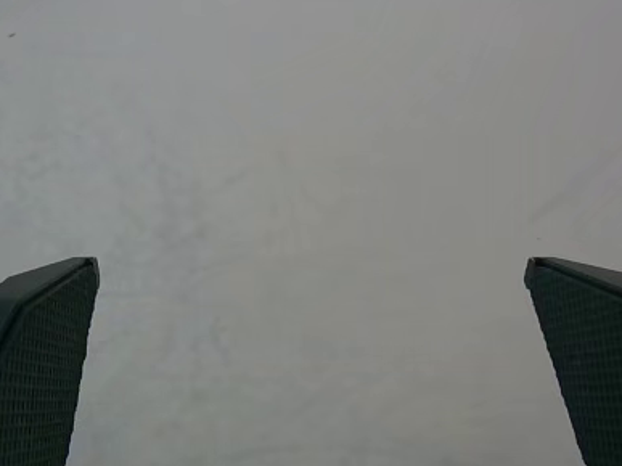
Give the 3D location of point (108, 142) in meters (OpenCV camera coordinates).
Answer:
(-0.070, -0.031, 0.214)

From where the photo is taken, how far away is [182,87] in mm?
229

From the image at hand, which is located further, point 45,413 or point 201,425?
point 201,425

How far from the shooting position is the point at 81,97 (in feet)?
0.753

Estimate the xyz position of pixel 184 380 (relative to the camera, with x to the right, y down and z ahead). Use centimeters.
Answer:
(-3.2, 3.7, 16.0)

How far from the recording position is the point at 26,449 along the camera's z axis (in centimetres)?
6.9

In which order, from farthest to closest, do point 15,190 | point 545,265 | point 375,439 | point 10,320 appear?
1. point 15,190
2. point 375,439
3. point 545,265
4. point 10,320

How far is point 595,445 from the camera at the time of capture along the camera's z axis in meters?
0.089

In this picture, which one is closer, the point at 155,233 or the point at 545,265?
the point at 545,265

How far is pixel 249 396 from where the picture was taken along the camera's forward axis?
15.6 centimetres

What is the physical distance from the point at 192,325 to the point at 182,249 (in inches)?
1.00

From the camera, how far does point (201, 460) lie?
0.148 m

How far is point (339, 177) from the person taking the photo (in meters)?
0.197

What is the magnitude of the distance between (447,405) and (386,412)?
1.4 cm

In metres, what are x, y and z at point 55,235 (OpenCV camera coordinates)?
(-0.079, 0.001, 0.191)

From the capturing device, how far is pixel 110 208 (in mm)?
195

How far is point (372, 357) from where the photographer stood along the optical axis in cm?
15.9

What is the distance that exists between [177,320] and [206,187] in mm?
48

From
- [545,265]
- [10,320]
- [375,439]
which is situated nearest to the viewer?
[10,320]

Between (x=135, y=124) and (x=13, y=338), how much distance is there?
0.162 m

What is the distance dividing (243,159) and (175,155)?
0.93 inches

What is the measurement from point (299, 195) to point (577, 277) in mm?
108

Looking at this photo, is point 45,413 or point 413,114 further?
point 413,114
